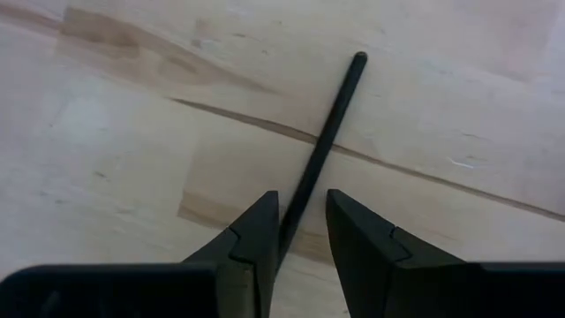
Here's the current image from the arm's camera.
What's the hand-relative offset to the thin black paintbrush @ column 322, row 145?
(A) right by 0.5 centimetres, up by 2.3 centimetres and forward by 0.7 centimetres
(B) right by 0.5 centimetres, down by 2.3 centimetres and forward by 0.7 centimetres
(A)
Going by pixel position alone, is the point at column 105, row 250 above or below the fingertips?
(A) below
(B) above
(A)
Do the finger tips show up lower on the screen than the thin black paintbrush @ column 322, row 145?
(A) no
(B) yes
(B)
